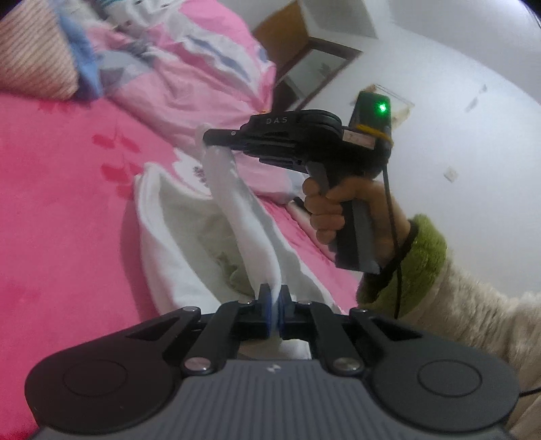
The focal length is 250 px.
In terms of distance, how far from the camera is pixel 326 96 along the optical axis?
212.6 cm

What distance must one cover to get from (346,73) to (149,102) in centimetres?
228.9

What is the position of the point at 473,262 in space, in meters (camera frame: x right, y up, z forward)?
(1.275, -0.190, 1.219)

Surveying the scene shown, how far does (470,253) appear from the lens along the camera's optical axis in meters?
1.239

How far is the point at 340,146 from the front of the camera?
22.0cm

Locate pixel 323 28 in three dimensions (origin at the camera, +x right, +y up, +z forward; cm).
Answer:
(63.1, 254.2, 233.3)

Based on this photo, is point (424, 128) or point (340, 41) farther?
point (340, 41)

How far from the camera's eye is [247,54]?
73.0 centimetres

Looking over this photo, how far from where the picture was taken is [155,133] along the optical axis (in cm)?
48.8

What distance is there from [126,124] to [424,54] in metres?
2.600

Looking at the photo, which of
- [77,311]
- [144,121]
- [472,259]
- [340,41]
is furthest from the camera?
[340,41]

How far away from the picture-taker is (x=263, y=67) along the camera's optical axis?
2.857 feet

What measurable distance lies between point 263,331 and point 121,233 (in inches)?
6.70

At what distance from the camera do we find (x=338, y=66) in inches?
88.10

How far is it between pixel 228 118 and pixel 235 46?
333 mm

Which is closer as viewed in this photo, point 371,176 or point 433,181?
point 371,176

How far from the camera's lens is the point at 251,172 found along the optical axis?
702mm

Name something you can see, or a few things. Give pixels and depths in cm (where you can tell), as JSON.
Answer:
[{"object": "white garment", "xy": [189, 237]}, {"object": "green-cuffed fleece sleeve", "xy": [419, 257]}, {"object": "pink floral bed", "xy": [61, 203], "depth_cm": 15.5}, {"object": "dark-framed bedside stand", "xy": [304, 61], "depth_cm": 260.9}]
